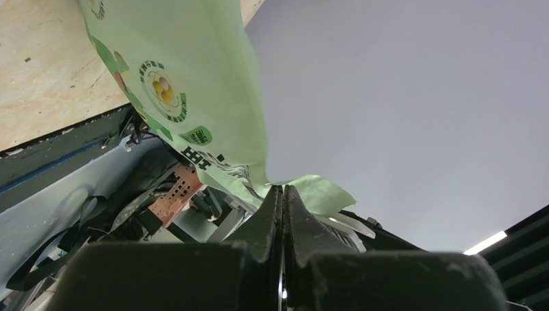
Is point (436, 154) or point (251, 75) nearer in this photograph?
point (251, 75)

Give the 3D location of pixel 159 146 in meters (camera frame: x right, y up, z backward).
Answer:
(-0.316, 0.024, -0.822)

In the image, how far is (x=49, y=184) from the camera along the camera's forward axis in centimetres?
42.4

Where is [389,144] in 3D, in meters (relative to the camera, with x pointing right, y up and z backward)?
(0.327, 0.030, -0.829)

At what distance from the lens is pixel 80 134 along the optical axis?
1.318ft

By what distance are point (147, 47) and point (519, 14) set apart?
82.4cm

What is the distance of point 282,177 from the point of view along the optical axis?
3.100ft

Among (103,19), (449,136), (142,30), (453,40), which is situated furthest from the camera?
(449,136)

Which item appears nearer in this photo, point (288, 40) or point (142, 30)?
point (142, 30)

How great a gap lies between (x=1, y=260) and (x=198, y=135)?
0.194 metres

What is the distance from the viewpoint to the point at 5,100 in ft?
0.812

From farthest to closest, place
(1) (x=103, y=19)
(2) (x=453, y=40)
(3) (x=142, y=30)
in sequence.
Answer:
(2) (x=453, y=40) > (1) (x=103, y=19) > (3) (x=142, y=30)

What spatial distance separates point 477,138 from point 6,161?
0.937 meters

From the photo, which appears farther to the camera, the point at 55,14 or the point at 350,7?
the point at 350,7

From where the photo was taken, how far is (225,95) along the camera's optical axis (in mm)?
183

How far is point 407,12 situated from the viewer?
698 mm

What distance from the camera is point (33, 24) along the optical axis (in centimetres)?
21.3

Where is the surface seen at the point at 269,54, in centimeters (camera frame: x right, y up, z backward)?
(-1.5, 27.5, -80.8)

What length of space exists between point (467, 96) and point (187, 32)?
2.590ft

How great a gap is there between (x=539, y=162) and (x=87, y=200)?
1112 millimetres

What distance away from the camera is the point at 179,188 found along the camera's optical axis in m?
1.022

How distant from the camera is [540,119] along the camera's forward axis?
2.349ft

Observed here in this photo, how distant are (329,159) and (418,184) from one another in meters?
0.269
